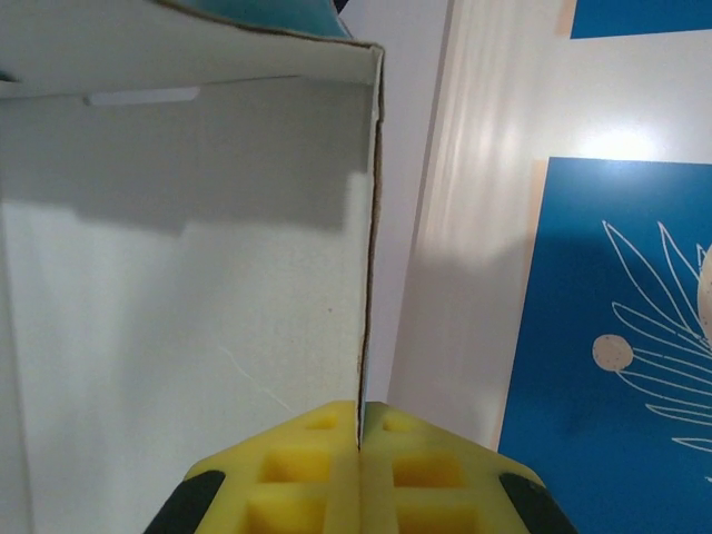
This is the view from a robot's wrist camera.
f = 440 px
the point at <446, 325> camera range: 0.502 m
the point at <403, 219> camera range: 0.465 m
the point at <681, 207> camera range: 0.406 m
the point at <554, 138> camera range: 0.457 m
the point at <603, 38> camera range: 0.440 m
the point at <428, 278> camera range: 0.512 m
